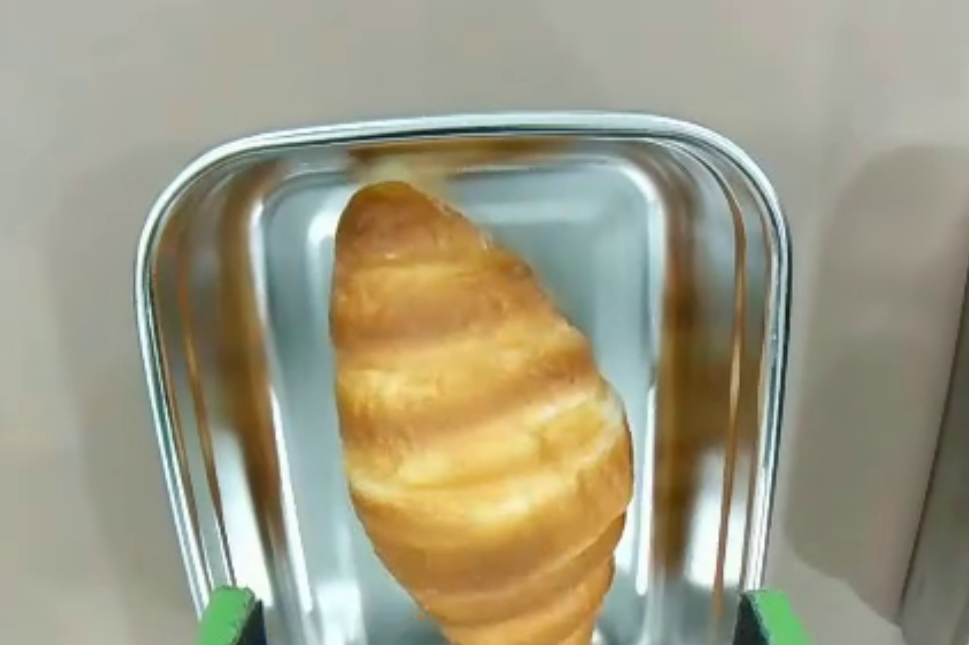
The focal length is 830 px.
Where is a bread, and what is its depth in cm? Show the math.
Location: (487, 455)
Edges: (353, 503), (594, 364)
Size in the image = √((594 − 353)² + (503 − 364)²) = 278 px
True size ≈ 6.4 cm
Distance from the camera = focal length × true size ÷ size in the image = 830 × 6.4 ÷ 278 = 19.1 cm
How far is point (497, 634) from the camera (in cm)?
20.3
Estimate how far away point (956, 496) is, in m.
0.22
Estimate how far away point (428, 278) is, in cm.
17.8
